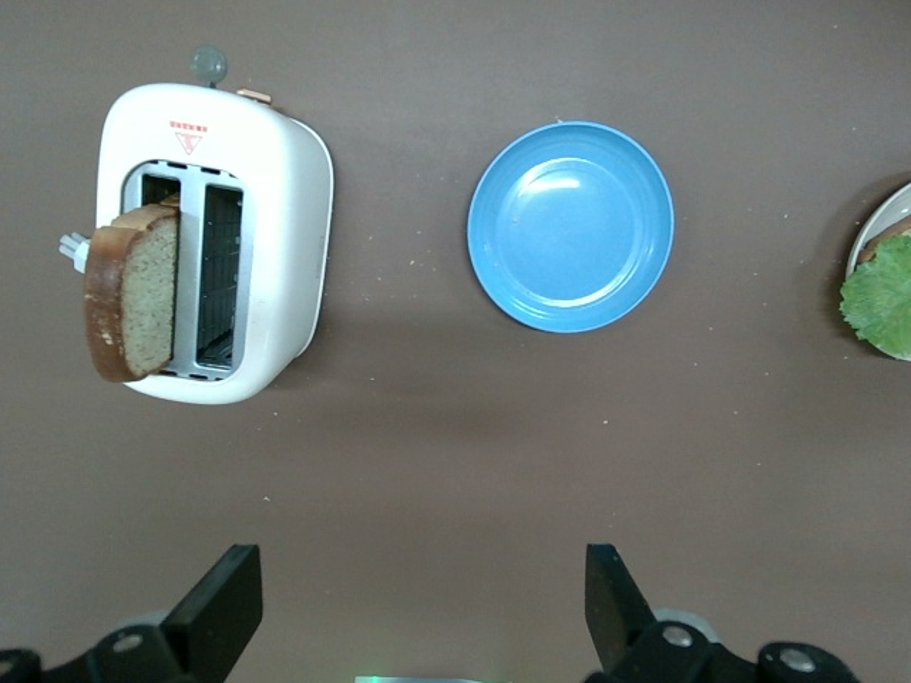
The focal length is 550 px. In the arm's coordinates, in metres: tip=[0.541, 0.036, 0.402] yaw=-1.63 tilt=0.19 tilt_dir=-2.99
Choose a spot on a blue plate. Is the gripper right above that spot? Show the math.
Blue plate: at (571, 216)
Going straight down, the gripper lands at: (432, 298)
Gap right in the picture ≈ 0.138 m
Gap up in the picture ≈ 0.078 m
Picture right, in the arm's axes = (cos(yaw), sin(yaw)) = (cos(-1.63), sin(-1.63)) = (-0.059, -0.998)
Picture up, in the arm's axes = (-sin(yaw), cos(yaw)) = (0.998, -0.059)
Move = gap right · picture right + gap up · picture up = 0.138 · (-0.059, -0.998) + 0.078 · (0.998, -0.059) = (0.070, -0.142) m
Goal = tip + move = (0.541, 0.036) + (0.070, -0.142) = (0.611, -0.106) m
Length of the move = √(0.070² + (-0.142)²) = 0.158 m
Lined up (within 0.02 m)? 0.158 ≥ 0.02, so no
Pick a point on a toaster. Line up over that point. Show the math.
Toaster: at (248, 170)
Going straight down, the gripper lands at: (432, 298)
Gap right in the picture ≈ -0.118 m
Gap up in the picture ≈ 0.121 m
Picture right, in the arm's axes = (cos(yaw), sin(yaw)) = (cos(-1.63), sin(-1.63)) = (-0.059, -0.998)
Picture up, in the arm's axes = (-sin(yaw), cos(yaw)) = (0.998, -0.059)
Move = gap right · picture right + gap up · picture up = -0.118 · (-0.059, -0.998) + 0.121 · (0.998, -0.059) = (0.128, 0.111) m
Goal = tip + move = (0.541, 0.036) + (0.128, 0.111) = (0.669, 0.147) m
Length of the move = √(0.128² + 0.111²) = 0.169 m
Lined up before the move (within 0.02 m)? 0.169 ≥ 0.02, so no
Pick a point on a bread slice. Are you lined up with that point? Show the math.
Bread slice: at (131, 263)
Going straight down, the gripper lands at: (432, 298)
Gap right in the picture ≈ -0.172 m
Gap up in the picture ≈ 0.068 m
Picture right, in the arm's axes = (cos(yaw), sin(yaw)) = (cos(-1.63), sin(-1.63)) = (-0.059, -0.998)
Picture up, in the arm's axes = (-sin(yaw), cos(yaw)) = (0.998, -0.059)
Move = gap right · picture right + gap up · picture up = -0.172 · (-0.059, -0.998) + 0.068 · (0.998, -0.059) = (0.078, 0.168) m
Goal = tip + move = (0.541, 0.036) + (0.078, 0.168) = (0.619, 0.204) m
Length of the move = √(0.078² + 0.168²) = 0.185 m
Lined up (within 0.02 m)? 0.185 ≥ 0.02, so no
